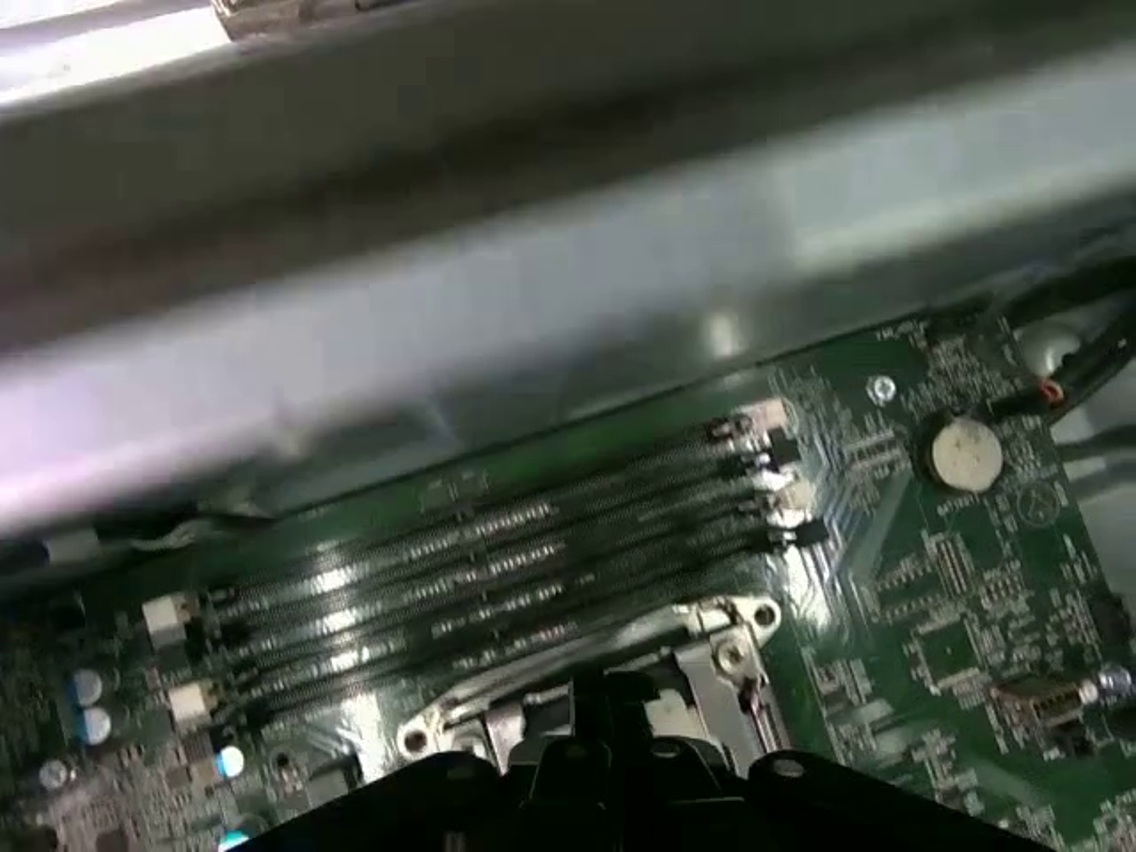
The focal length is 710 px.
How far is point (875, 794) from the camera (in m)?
0.10
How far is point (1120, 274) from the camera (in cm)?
21.9
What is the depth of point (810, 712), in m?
0.18
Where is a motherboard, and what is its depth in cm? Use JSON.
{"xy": [829, 506], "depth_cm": 18.9}
